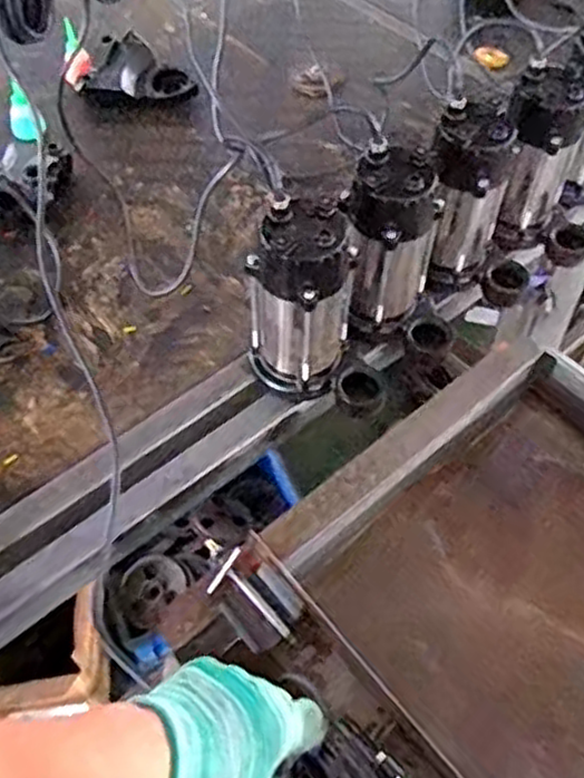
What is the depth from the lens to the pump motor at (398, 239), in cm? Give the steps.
Opposite edges: (383, 143), (392, 332)
Physical span parallel to the image plane ≈ 21.4 cm
Span in the image = √((392 - 383)² + (332 - 143)²) = 189 px
Focal length ≈ 770 px
Depth = focal length · physical span / span in the image = 770 · 21.4 / 189 = 87.2 cm
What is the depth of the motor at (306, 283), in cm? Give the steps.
Opposite edges: (307, 195), (290, 394)
Physical span parallel to the image plane ≈ 21.4 cm
Span in the image = √((307 - 290)² + (394 - 195)²) = 200 px
Depth = focal length · physical span / span in the image = 770 · 21.4 / 200 = 82.4 cm
